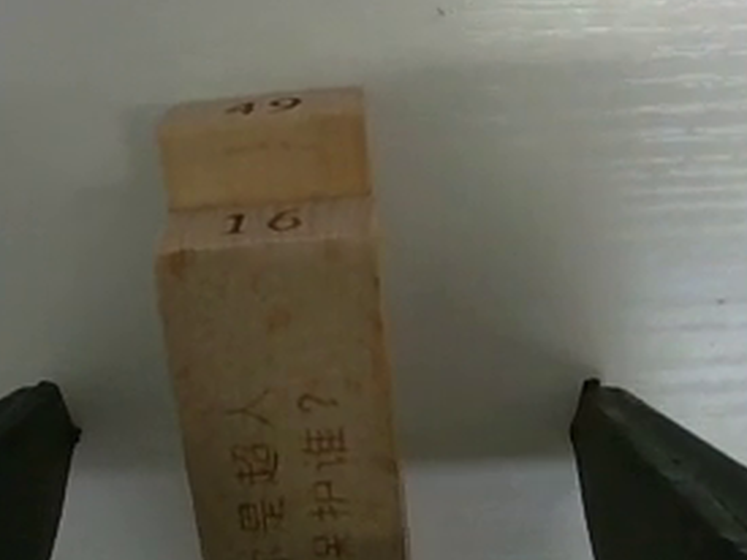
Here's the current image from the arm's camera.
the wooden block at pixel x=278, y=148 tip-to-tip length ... 24 millimeters
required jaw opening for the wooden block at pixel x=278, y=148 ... 13 millimeters
